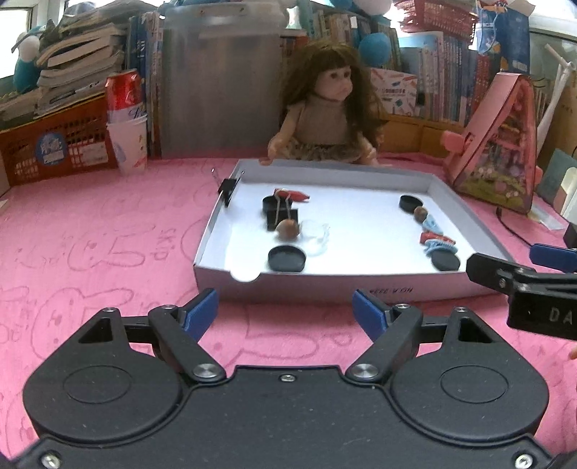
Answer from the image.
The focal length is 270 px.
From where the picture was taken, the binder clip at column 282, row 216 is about 283 millimeters away.
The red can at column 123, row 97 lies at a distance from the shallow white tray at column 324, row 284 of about 407 millimeters.
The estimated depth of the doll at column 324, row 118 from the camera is 421 millimeters.
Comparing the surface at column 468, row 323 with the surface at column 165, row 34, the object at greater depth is the surface at column 165, row 34.
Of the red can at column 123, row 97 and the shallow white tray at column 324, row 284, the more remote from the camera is the red can.
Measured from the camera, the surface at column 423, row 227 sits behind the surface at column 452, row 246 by 46 millimeters.
